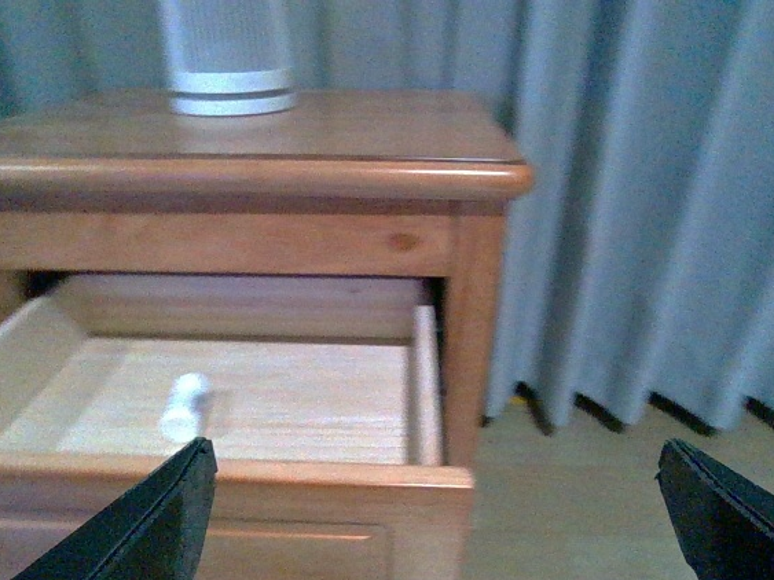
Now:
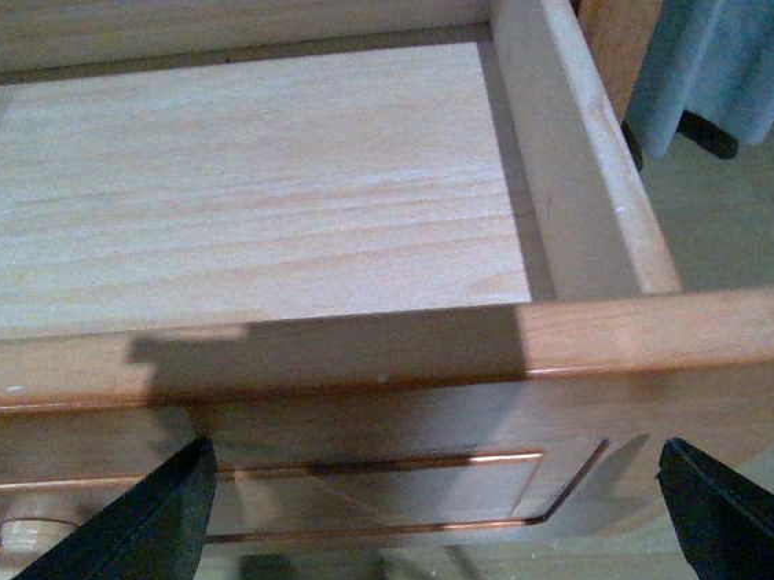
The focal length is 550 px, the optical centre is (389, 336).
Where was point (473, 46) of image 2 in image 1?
[403, 350]
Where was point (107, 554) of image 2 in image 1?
on the gripper
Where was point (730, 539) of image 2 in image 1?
on the gripper
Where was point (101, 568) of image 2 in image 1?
on the gripper
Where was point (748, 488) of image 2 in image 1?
on the gripper
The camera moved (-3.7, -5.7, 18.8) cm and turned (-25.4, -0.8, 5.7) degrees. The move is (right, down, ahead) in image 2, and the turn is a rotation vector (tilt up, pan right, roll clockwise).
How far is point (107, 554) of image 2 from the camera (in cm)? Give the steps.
Match in image 1: it moves with the camera, so can't triangulate
Estimated depth ≈ 7.0 cm
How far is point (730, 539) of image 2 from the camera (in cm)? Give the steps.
Match in image 1: it moves with the camera, so can't triangulate
Estimated depth ≈ 8.3 cm
